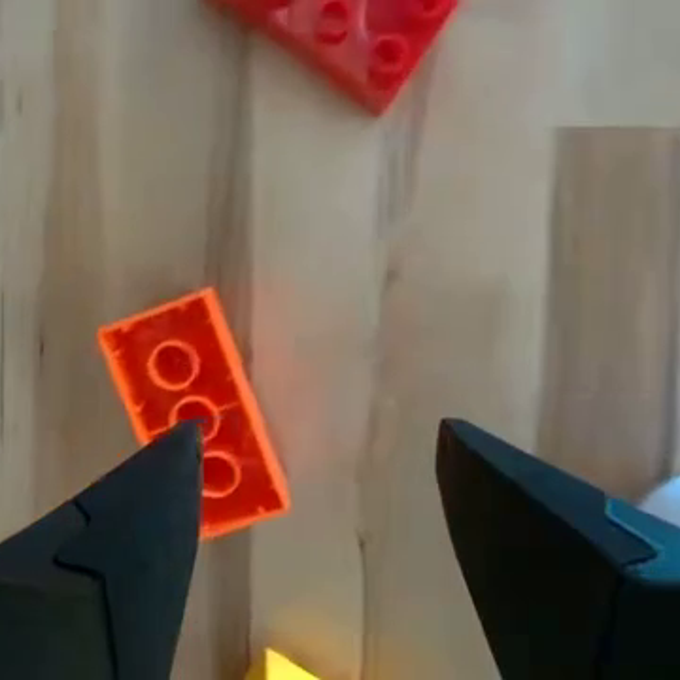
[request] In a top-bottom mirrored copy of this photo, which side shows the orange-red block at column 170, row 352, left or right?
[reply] left
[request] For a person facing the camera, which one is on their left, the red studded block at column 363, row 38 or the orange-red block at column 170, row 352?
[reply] the red studded block
